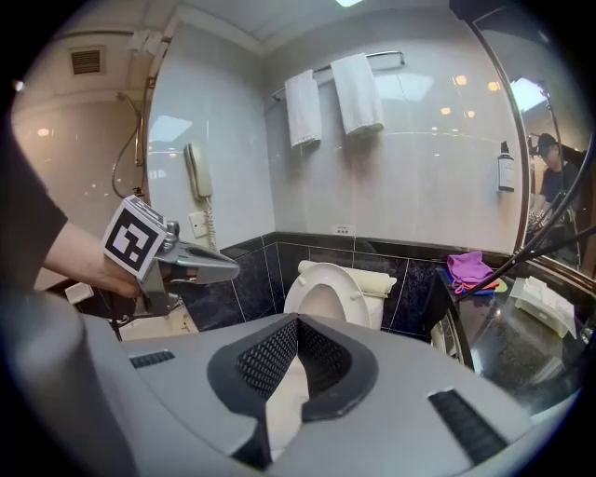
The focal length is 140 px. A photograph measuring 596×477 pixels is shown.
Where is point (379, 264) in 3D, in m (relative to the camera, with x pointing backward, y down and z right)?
(-0.547, 0.087, 0.342)

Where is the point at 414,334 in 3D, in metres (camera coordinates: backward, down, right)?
(-0.511, 0.459, 0.582)

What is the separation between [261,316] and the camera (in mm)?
794

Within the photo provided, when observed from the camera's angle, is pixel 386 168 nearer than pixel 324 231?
Yes

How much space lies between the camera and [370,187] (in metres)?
0.484

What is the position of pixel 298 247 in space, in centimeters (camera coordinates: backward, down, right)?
(-76.7, 2.1, -0.2)

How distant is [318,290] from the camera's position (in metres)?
0.510

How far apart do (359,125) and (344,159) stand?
0.159m

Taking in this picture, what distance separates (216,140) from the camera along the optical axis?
0.461m

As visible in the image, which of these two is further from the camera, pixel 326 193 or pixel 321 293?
pixel 326 193

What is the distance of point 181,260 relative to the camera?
5.88 inches

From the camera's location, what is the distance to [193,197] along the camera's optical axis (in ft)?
1.431

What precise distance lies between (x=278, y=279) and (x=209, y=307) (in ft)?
1.506

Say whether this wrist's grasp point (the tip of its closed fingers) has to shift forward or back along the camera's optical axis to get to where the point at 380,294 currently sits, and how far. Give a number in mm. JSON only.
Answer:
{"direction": "forward", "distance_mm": 371}

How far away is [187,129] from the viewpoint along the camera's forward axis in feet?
1.172

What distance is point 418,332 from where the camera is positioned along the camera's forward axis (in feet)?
1.629

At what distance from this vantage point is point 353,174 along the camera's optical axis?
502 mm

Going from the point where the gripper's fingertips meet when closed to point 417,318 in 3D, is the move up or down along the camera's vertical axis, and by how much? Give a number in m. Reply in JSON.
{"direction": "down", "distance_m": 0.293}

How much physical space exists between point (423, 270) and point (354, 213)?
36.5 centimetres

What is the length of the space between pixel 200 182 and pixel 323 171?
18.97 inches

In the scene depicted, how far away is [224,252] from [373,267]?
652mm

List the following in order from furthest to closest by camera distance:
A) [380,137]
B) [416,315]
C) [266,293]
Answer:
1. [266,293]
2. [416,315]
3. [380,137]

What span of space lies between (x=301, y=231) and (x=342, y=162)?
1.245 feet

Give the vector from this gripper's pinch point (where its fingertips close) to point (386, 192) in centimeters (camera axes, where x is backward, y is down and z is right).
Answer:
(-35.0, -24.3, 33.0)

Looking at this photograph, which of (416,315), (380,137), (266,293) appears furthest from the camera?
(266,293)

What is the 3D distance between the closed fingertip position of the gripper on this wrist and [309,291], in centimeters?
43.1
